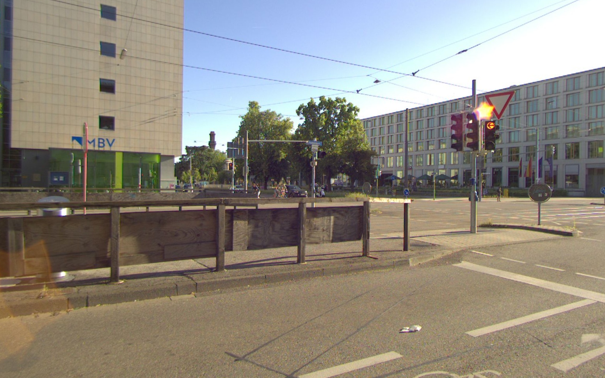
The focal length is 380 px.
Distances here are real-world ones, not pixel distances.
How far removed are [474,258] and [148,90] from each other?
36.4 meters

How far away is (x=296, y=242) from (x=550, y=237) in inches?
314

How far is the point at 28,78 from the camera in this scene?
32.3 meters

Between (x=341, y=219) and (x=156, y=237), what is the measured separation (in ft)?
10.5

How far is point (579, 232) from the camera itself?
456 inches

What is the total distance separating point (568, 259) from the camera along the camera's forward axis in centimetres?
765

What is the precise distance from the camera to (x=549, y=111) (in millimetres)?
78400

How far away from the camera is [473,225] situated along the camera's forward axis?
12946 mm

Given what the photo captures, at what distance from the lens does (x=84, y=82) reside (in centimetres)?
3445

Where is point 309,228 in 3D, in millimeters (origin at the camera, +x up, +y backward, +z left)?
(-650, -6689, -122)

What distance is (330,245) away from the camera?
8368 mm

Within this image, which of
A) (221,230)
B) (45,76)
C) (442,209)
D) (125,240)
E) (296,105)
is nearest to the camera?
(125,240)

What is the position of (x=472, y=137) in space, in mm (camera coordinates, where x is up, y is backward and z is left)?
(1443, -11156, -4905)

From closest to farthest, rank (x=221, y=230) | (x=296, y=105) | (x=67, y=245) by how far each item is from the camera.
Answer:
(x=67, y=245), (x=221, y=230), (x=296, y=105)

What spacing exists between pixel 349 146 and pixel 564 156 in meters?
47.1

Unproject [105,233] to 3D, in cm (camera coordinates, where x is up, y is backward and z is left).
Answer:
(-55, -500, 258)

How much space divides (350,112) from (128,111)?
39179mm

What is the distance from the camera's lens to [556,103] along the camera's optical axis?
7695 centimetres

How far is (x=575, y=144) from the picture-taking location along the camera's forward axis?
74079mm

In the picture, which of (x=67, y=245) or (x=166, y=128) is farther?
(x=166, y=128)

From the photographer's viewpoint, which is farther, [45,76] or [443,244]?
[45,76]

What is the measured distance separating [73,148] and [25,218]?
30221 mm
